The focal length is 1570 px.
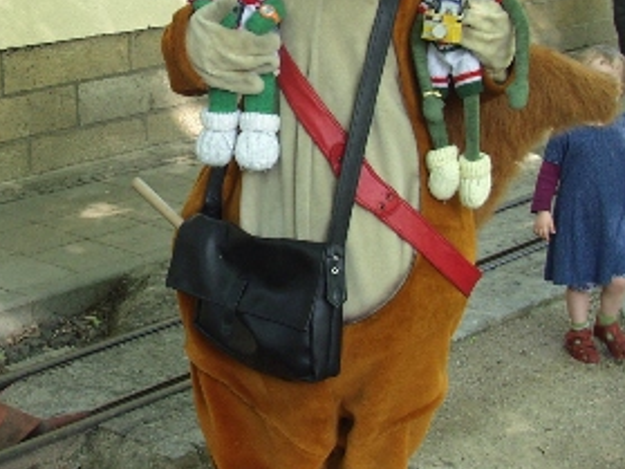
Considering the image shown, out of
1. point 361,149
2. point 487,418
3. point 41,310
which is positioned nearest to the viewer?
point 361,149

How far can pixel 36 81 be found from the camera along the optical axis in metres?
7.30

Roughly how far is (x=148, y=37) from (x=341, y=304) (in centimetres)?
473

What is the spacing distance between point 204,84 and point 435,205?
0.58 m

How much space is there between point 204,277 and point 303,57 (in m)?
0.52

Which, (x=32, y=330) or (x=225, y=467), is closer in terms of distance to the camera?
(x=225, y=467)

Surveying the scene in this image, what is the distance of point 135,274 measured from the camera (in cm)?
620

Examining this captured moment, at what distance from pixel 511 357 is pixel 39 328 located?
1745mm

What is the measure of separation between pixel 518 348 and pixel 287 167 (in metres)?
2.39

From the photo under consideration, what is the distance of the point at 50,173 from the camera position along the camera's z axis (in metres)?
7.42

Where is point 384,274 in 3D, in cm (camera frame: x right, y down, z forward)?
(16, 9, 343)

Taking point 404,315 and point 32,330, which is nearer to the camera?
point 404,315

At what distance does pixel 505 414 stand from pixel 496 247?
1.72 m

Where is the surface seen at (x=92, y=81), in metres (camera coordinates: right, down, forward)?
(-1.07, -0.74, 7.58)

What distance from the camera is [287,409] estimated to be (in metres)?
3.53

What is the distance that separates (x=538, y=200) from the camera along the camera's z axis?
5245 millimetres

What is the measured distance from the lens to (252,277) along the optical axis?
131 inches

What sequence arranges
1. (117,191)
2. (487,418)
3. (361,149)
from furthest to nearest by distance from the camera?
(117,191), (487,418), (361,149)

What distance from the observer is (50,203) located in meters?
7.12

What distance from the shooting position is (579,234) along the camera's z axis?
5260mm

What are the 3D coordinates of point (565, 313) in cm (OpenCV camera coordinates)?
(96, 30, 599)

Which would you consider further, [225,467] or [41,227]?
[41,227]

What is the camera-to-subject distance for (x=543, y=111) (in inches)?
143
